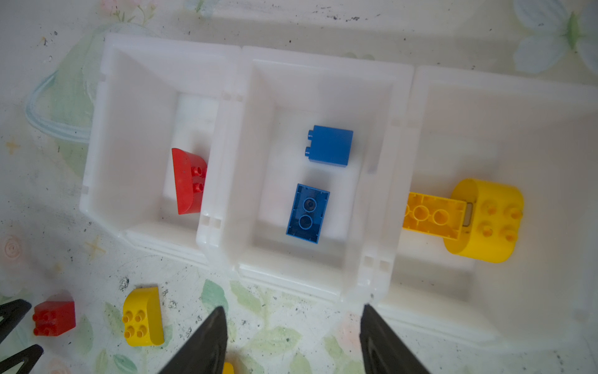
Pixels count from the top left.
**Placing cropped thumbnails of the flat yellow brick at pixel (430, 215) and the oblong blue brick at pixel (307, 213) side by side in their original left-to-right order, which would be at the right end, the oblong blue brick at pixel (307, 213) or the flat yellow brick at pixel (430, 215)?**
The flat yellow brick

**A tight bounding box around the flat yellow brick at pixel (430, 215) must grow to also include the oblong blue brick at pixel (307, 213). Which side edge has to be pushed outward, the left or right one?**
Left

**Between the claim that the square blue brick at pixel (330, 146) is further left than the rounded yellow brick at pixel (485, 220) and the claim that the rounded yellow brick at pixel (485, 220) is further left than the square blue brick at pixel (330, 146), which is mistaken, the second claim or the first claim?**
The second claim

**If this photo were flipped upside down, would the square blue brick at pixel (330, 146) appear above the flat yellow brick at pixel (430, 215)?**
No

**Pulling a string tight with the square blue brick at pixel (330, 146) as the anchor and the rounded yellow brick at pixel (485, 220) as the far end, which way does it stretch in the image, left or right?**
Right

